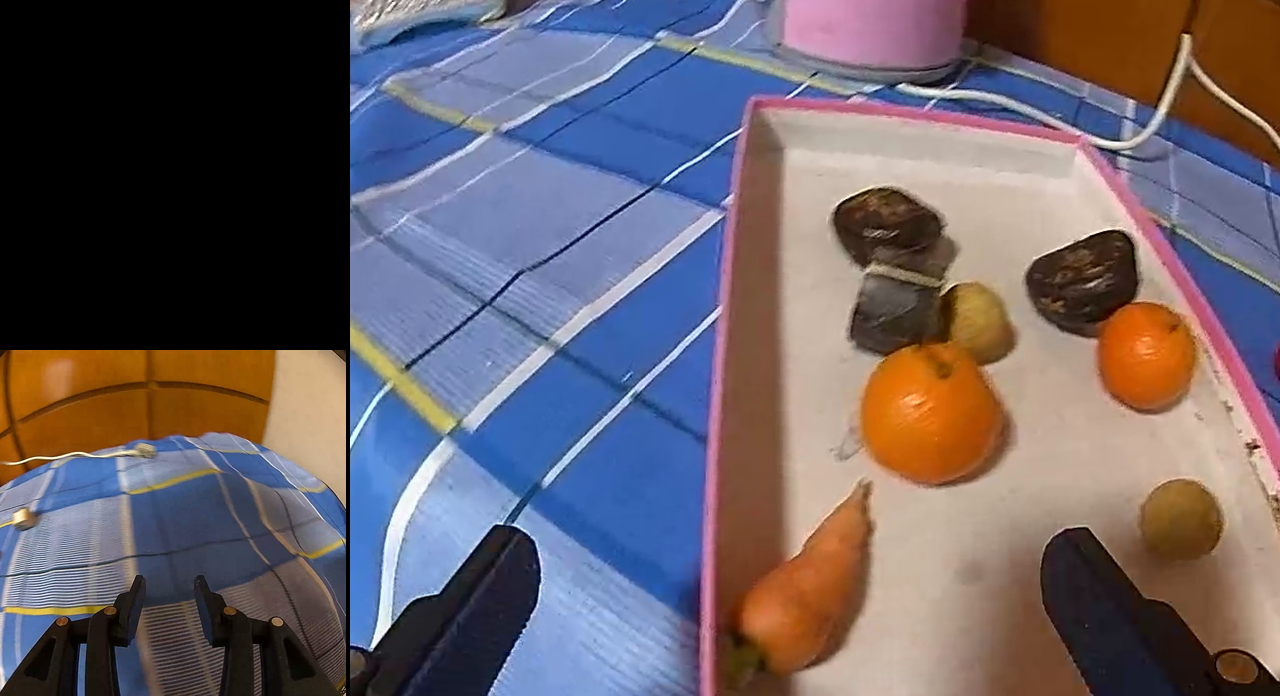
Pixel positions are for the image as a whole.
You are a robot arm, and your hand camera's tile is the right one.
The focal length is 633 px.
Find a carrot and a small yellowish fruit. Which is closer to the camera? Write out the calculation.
Carrot: pixel (805, 598), depth ≈ 13.8 cm
Small yellowish fruit: pixel (976, 319), depth ≈ 21.0 cm
Compare the depths: 13.8 < 21.0
Closer: carrot
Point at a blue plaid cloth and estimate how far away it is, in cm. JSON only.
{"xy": [465, 250], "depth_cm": 25.4}
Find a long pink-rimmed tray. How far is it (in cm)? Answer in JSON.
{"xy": [717, 455], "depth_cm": 15.3}
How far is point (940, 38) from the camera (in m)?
0.393
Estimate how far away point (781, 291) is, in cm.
24.4
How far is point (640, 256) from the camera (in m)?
0.256
